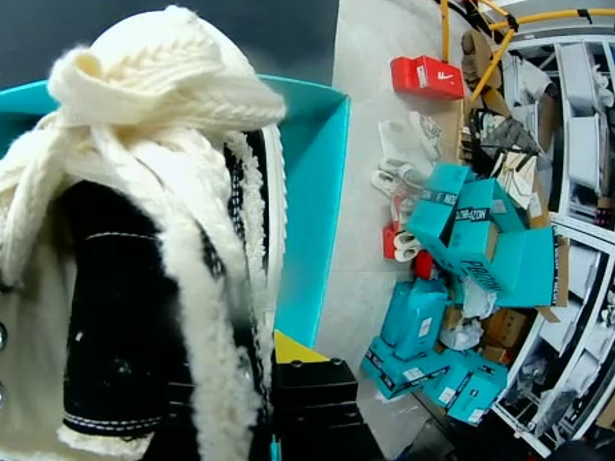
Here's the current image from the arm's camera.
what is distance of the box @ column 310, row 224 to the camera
21.1cm.
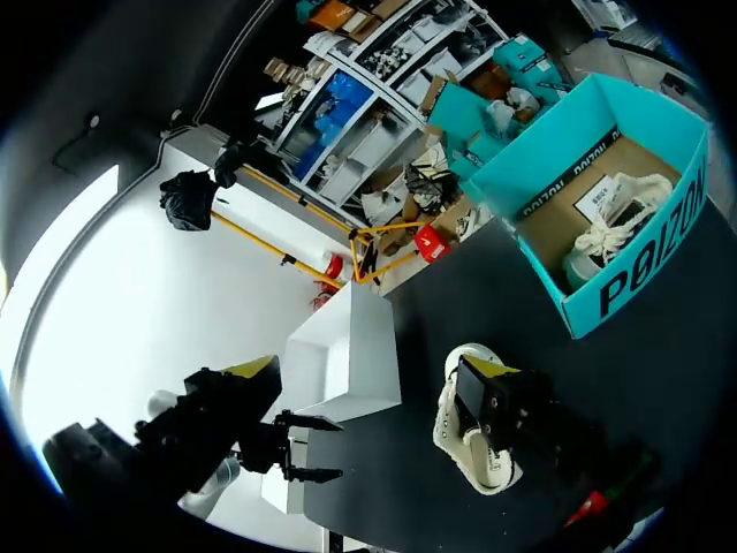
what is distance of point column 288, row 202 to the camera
204.1cm.
